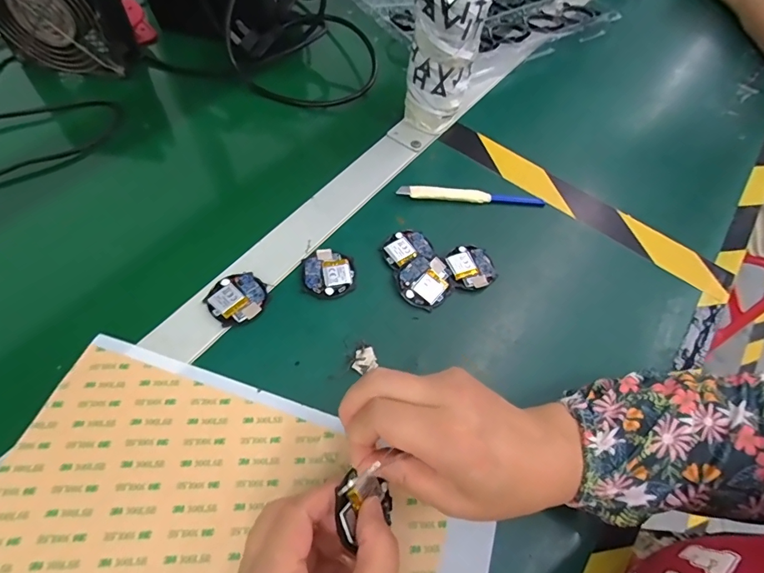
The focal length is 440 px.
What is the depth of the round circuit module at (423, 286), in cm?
36.0
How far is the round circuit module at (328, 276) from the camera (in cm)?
36.0
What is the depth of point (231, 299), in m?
0.34
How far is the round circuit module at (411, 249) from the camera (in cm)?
37.7
